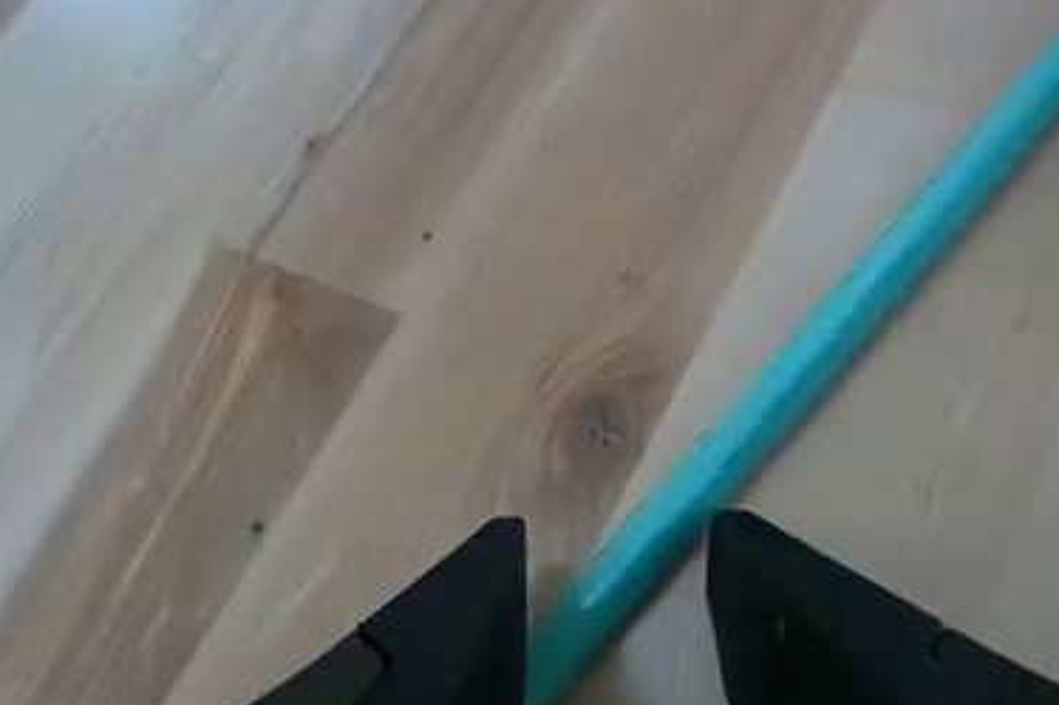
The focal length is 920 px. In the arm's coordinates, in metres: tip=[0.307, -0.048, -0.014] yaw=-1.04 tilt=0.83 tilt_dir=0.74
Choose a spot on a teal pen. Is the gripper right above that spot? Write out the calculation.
Teal pen: pixel (932, 196)
Spot straight below the gripper: (629, 562)
Offset right in the picture ≈ 0.042 m
Offset up in the picture ≈ 0.045 m
Picture right, in the arm's axes = (cos(yaw), sin(yaw)) = (cos(-1.04), sin(-1.04)) = (0.506, -0.862)
Picture up, in the arm's axes = (-sin(yaw), cos(yaw)) = (0.862, 0.506)
Move = offset right × picture right + offset up × picture up = 0.042 × (0.506, -0.862) + 0.045 × (0.862, 0.506) = (0.060, -0.013) m
Target = tip + move = (0.307, -0.048) + (0.060, -0.013) = (0.367, -0.061) m
Length of the move = √(0.060² + (-0.013)²) = 0.061 m
Lined up (within 0.02 m)? 0.061 ≥ 0.02, so no
